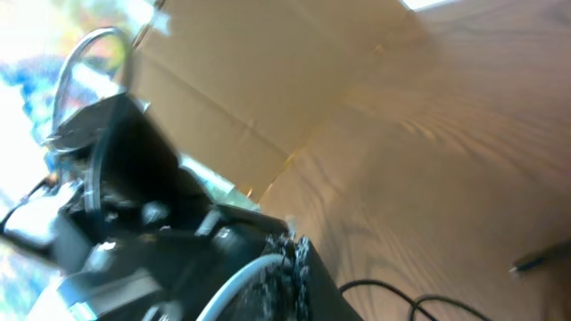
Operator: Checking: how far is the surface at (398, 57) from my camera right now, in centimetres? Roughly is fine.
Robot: Roughly 77 cm.
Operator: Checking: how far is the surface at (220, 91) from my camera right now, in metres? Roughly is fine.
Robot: Around 0.91 m.
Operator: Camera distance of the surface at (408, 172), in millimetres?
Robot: 491 mm.
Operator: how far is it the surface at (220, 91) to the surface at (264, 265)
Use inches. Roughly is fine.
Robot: roughly 35 in
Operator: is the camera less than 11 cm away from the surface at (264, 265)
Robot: yep
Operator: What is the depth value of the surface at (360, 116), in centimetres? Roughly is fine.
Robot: Its depth is about 76 cm.
